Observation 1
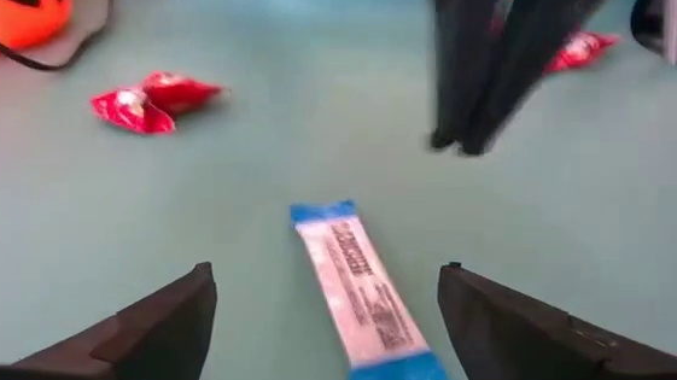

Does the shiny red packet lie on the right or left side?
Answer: left
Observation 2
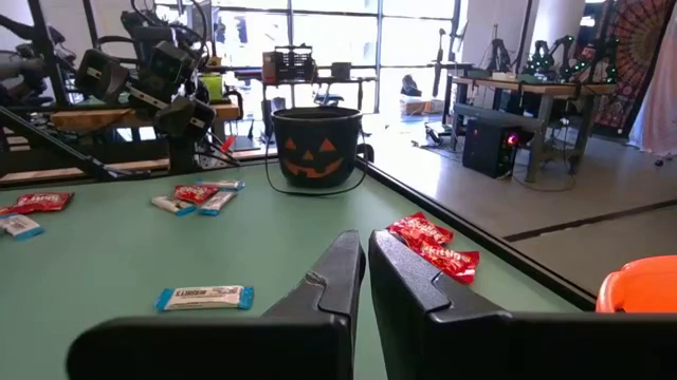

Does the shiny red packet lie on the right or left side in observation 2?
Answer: left
